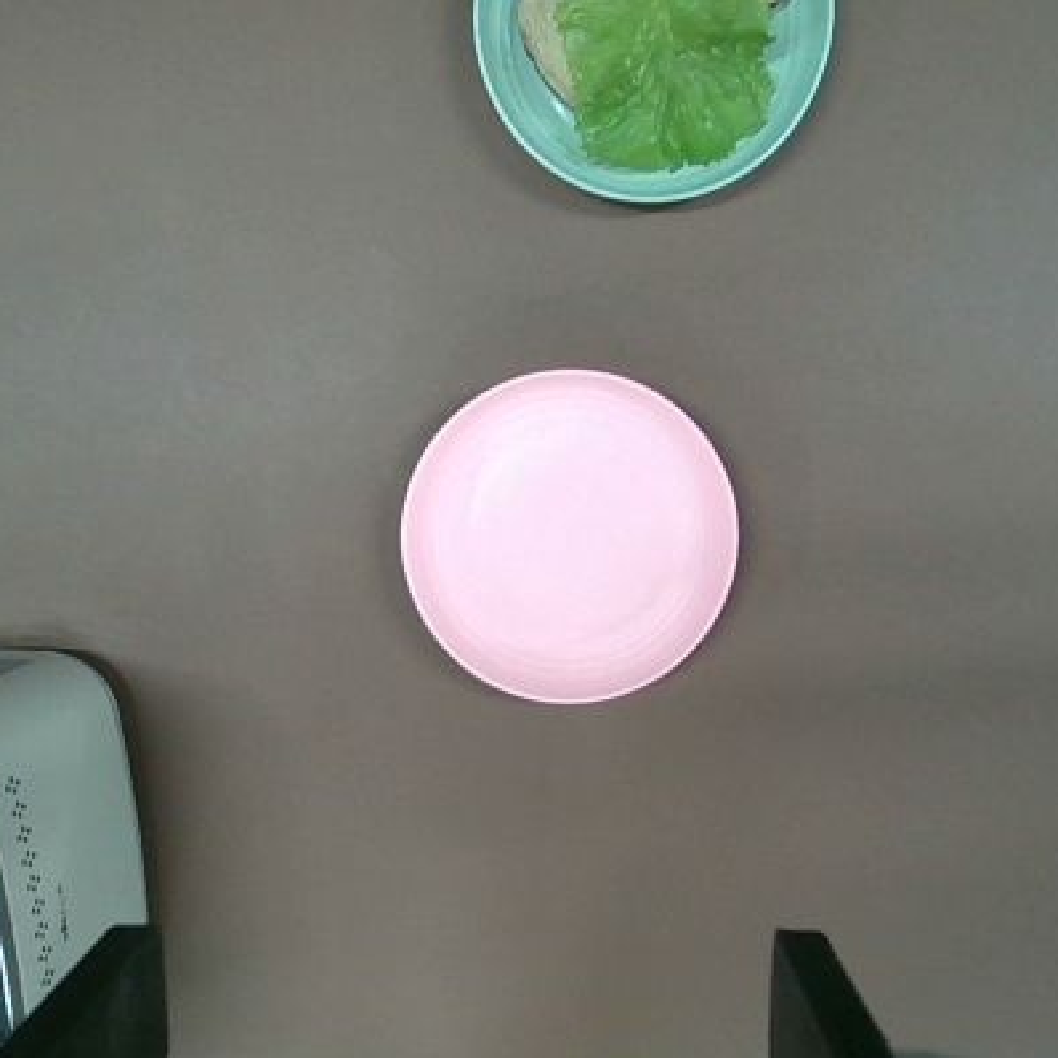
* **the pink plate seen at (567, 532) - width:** 19.9 centimetres
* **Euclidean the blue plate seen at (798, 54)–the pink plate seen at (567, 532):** 29.8 centimetres
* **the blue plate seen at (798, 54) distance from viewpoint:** 57.1 centimetres
